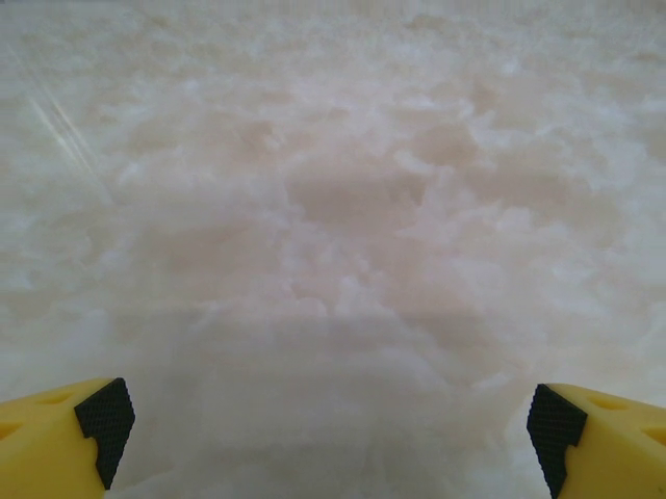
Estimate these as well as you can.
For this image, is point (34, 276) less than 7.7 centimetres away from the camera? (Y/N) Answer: N
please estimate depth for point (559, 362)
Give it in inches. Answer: 6.3 inches
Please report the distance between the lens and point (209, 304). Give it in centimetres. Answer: 18.0 centimetres
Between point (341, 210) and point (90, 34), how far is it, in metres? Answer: 0.273 metres
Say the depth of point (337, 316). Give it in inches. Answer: 6.9 inches
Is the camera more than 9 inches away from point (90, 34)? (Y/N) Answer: Y
